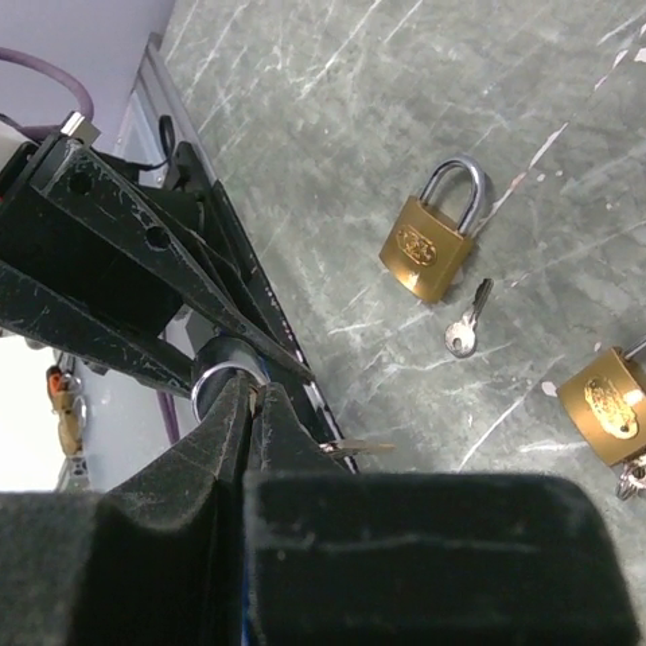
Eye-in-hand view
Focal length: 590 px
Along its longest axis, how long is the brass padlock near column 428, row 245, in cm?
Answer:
7.1
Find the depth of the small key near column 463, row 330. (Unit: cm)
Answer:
30.1
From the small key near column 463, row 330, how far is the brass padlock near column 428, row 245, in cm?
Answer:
4.7
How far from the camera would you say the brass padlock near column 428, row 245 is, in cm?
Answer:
30.2
